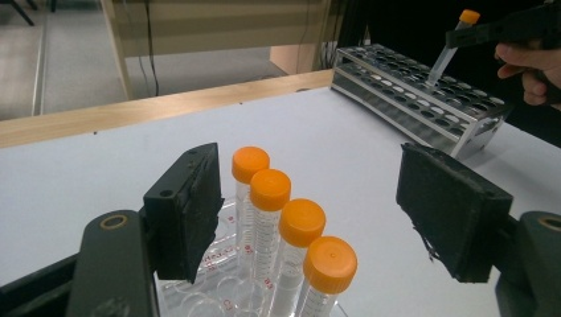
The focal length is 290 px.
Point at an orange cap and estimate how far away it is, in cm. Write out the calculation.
Pixel: (330, 260)
Edges: (318, 288), (342, 239)
Size in pixels = √((342 − 318)² + (288 − 239)²) = 55 px
True size ≈ 2.2 cm
Depth = focal length × true size / size in pixels = 290 × 2.2 / 55 = 11.6 cm
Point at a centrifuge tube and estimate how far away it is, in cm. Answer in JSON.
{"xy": [302, 214], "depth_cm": 13.1}
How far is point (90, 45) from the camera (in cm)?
227.0
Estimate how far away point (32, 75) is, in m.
1.780
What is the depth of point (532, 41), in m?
0.318
